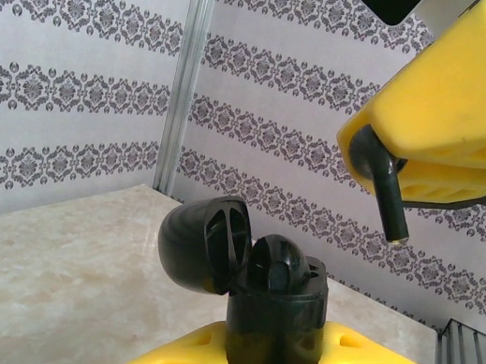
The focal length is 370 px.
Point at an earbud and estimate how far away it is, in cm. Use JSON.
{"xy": [387, 195], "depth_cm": 9.2}
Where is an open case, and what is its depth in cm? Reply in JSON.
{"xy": [277, 312], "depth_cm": 6.8}
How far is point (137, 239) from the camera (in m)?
0.652
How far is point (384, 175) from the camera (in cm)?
9.2
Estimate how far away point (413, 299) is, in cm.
74.9
